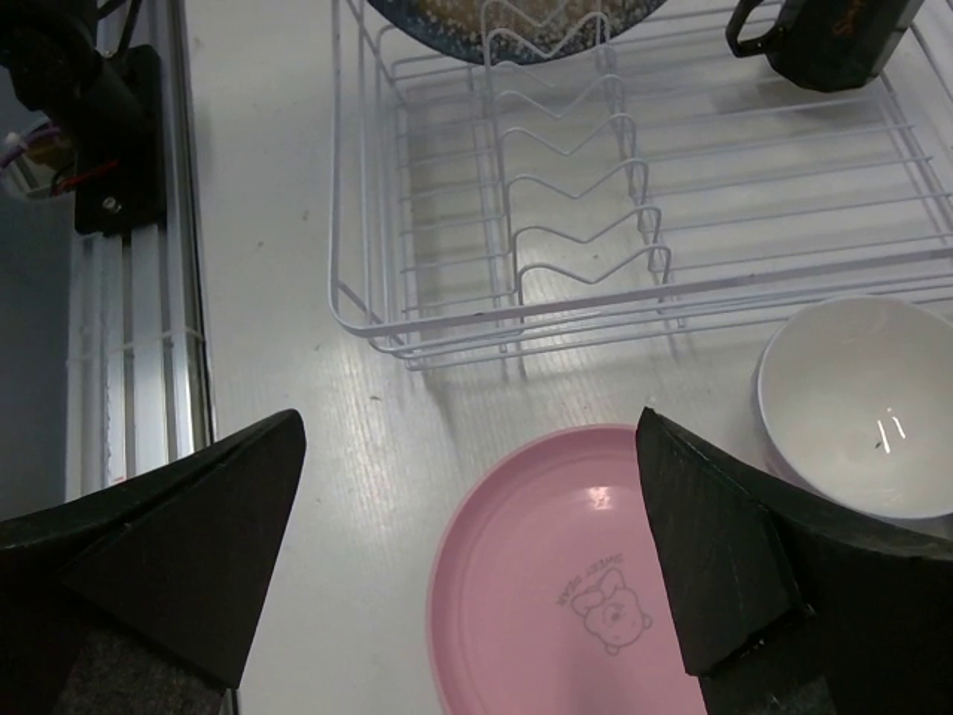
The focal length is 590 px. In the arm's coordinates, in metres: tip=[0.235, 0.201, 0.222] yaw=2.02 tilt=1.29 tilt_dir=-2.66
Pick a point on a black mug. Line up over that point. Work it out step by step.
Black mug: pixel (828, 45)
Where the gripper would land: (517, 531)
Error right in the picture ≈ 0.215 m
Error up in the picture ≈ 0.303 m
Picture right, in the arm's axes = (cos(yaw), sin(yaw)) = (cos(2.02), sin(2.02)) = (-0.434, 0.901)
Picture up, in the arm's axes = (-sin(yaw), cos(yaw)) = (-0.901, -0.434)
Move = error right · picture right + error up · picture up = 0.215 · (-0.434, 0.901) + 0.303 · (-0.901, -0.434) = (-0.366, 0.062) m
Target = tip + move = (0.235, 0.201) + (-0.366, 0.062) = (-0.131, 0.263) m
Distance to move = √((-0.366)² + 0.062²) = 0.371 m
Lined up to begin with (within 0.02 m)? 0.371 ≥ 0.02, so no
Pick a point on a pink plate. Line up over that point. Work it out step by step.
Pink plate: pixel (551, 618)
Where the gripper would land: (517, 531)
Error right in the picture ≈ 0.018 m
Error up in the picture ≈ -0.046 m
Picture right, in the arm's axes = (cos(yaw), sin(yaw)) = (cos(2.02), sin(2.02)) = (-0.434, 0.901)
Picture up, in the arm's axes = (-sin(yaw), cos(yaw)) = (-0.901, -0.434)
Move = error right · picture right + error up · picture up = 0.018 · (-0.434, 0.901) + (-0.046) · (-0.901, -0.434) = (0.034, 0.036) m
Target = tip + move = (0.235, 0.201) + (0.034, 0.036) = (0.269, 0.237) m
Distance to move = √(0.034² + 0.036²) = 0.050 m
Lined up to begin with (within 0.02 m)? 0.050 ≥ 0.02, so no
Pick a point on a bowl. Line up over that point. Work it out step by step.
Bowl: pixel (855, 373)
Where the gripper would land: (517, 531)
Error right in the picture ≈ 0.192 m
Error up in the picture ≈ 0.081 m
Picture right, in the arm's axes = (cos(yaw), sin(yaw)) = (cos(2.02), sin(2.02)) = (-0.434, 0.901)
Picture up, in the arm's axes = (-sin(yaw), cos(yaw)) = (-0.901, -0.434)
Move = error right · picture right + error up · picture up = 0.192 · (-0.434, 0.901) + 0.081 · (-0.901, -0.434) = (-0.156, 0.138) m
Target = tip + move = (0.235, 0.201) + (-0.156, 0.138) = (0.079, 0.339) m
Distance to move = √((-0.156)² + 0.138²) = 0.208 m
Lined up to begin with (within 0.02 m)? 0.208 ≥ 0.02, so no
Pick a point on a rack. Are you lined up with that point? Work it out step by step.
Rack: pixel (644, 185)
Where the gripper would land: (517, 531)
Error right in the picture ≈ 0.095 m
Error up in the picture ≈ 0.243 m
Picture right, in the arm's axes = (cos(yaw), sin(yaw)) = (cos(2.02), sin(2.02)) = (-0.434, 0.901)
Picture up, in the arm's axes = (-sin(yaw), cos(yaw)) = (-0.901, -0.434)
Move = error right · picture right + error up · picture up = 0.095 · (-0.434, 0.901) + 0.243 · (-0.901, -0.434) = (-0.260, -0.020) m
Target = tip + move = (0.235, 0.201) + (-0.260, -0.020) = (-0.025, 0.181) m
Distance to move = √((-0.260)² + (-0.020)²) = 0.261 m
Lined up (within 0.02 m)? 0.261 ≥ 0.02, so no
